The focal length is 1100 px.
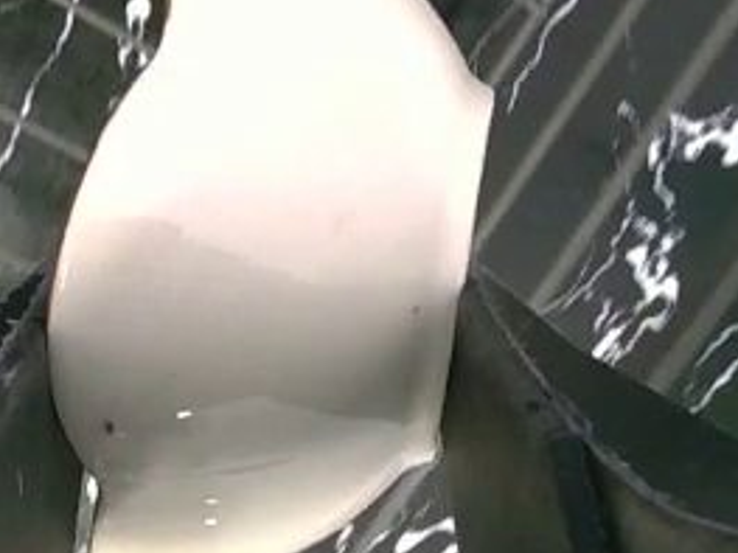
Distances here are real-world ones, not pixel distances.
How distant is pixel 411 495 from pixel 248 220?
0.830 feet

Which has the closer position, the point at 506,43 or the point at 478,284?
the point at 478,284

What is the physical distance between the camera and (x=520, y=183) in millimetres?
327

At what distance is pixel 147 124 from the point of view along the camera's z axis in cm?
11.3

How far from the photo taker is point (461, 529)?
5.00 inches

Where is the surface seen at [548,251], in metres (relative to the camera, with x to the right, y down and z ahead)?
(0.054, -0.008, 0.339)

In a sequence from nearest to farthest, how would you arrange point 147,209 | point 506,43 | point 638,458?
point 638,458 < point 147,209 < point 506,43

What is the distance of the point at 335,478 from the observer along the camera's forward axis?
0.13 metres

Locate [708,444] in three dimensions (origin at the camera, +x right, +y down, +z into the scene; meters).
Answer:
(0.026, 0.013, 0.088)

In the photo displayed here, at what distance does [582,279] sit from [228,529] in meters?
0.23

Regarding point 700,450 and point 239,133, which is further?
point 239,133

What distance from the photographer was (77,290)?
4.47 inches

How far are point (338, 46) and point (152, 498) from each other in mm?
54

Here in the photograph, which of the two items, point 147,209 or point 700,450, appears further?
point 147,209

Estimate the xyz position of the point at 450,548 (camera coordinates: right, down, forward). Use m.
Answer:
(0.025, 0.086, 0.370)

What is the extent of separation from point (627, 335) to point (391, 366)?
250 millimetres

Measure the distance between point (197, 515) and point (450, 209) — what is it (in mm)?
45

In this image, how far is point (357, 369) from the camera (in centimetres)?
12.1

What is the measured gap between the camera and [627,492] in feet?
0.25

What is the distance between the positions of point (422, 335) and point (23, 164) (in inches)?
7.28

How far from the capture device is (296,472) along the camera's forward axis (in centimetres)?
12.5

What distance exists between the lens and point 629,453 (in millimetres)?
85

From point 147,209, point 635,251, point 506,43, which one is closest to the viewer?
point 147,209
